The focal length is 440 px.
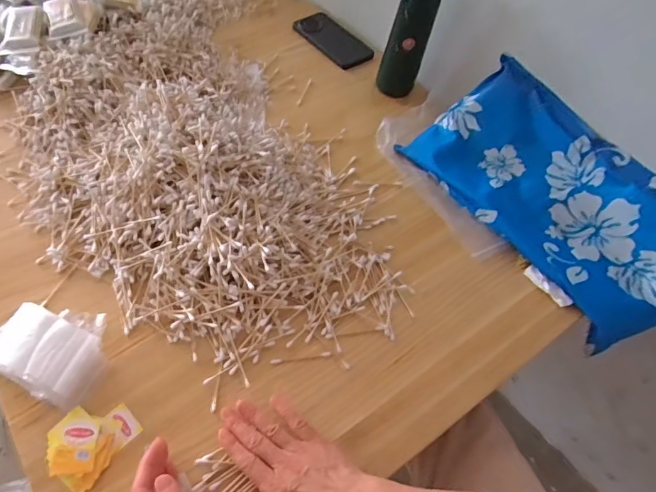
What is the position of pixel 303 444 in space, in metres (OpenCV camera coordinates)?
(-0.025, 0.187, 0.406)

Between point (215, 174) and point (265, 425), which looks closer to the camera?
point (265, 425)

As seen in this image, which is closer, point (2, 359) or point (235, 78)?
point (2, 359)

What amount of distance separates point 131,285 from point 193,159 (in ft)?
0.545

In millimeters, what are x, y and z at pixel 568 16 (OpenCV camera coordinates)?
(264, -257, 552)

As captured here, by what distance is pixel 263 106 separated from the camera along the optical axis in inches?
26.76

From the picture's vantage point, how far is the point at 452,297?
0.547 metres

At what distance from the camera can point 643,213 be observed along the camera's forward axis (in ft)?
1.756

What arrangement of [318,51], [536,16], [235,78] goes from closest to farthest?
1. [536,16]
2. [235,78]
3. [318,51]

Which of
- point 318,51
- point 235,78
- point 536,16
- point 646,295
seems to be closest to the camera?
point 646,295

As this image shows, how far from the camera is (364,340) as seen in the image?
497 mm

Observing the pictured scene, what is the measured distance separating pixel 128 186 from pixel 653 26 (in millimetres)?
558

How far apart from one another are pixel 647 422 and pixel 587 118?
0.424 metres

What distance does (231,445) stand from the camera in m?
0.403

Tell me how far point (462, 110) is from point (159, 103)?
0.406 metres

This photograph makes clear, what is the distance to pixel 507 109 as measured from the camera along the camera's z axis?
2.013ft

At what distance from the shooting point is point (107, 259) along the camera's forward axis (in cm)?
49.0

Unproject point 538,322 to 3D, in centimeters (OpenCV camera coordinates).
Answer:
(23.1, 8.8, 53.3)

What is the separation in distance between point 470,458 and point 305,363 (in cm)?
19.3

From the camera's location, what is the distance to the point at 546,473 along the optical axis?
80.2cm

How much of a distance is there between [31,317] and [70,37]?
17.85 inches

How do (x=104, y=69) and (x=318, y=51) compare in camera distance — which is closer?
(x=104, y=69)

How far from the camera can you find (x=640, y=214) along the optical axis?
53.6cm
